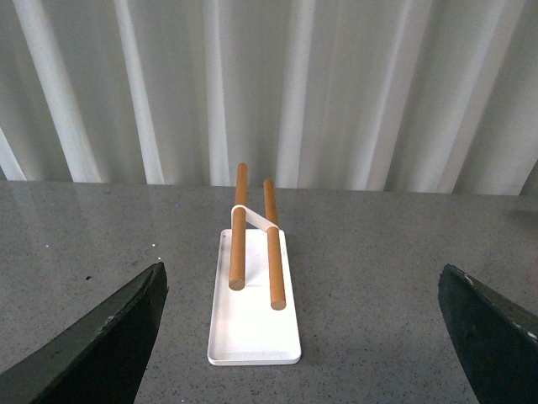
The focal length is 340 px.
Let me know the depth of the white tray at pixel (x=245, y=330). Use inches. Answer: Roughly 16.1 inches.
